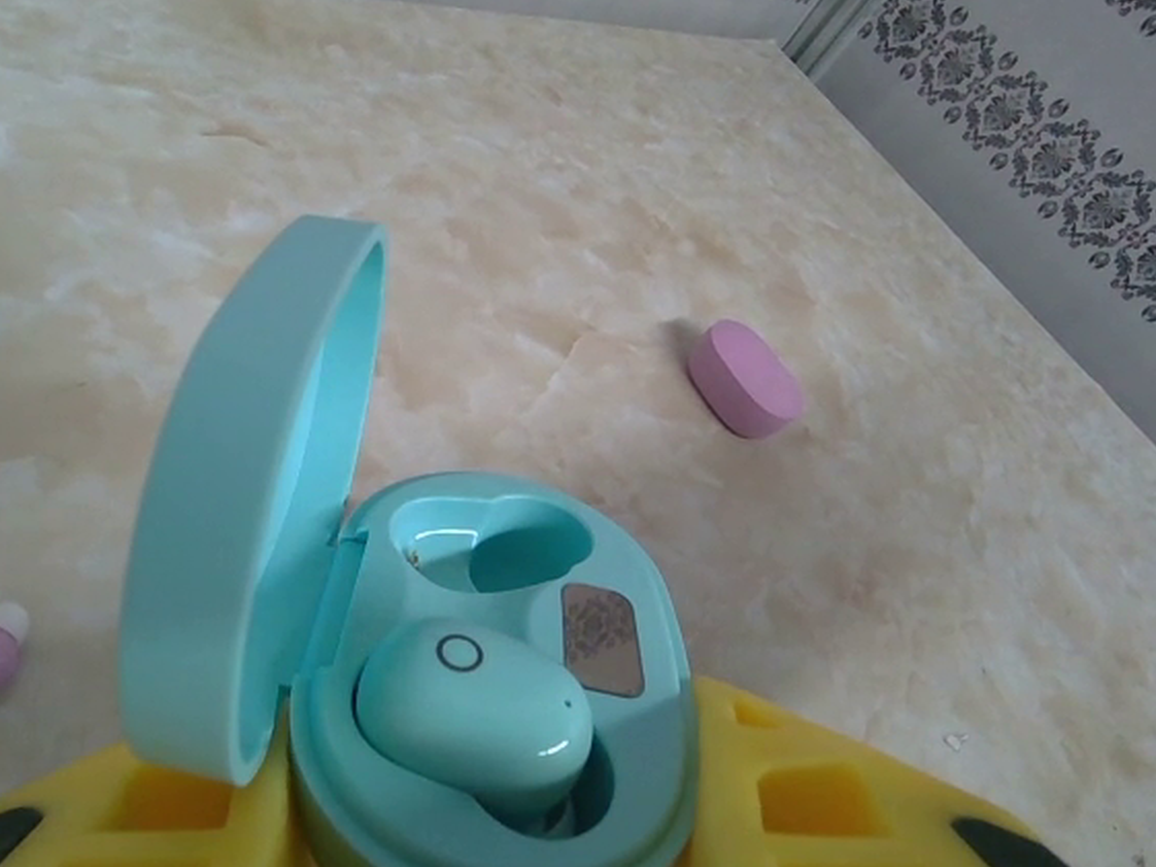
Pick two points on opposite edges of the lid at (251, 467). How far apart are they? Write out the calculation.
Actual span ≈ 4.9 cm
Edge pixels: (178, 764), (314, 217)
Span in the image = √((314 − 178)² + (764 − 217)²) = 564 px
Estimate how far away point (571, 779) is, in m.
0.069
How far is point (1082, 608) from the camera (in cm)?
44.0
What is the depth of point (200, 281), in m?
0.300
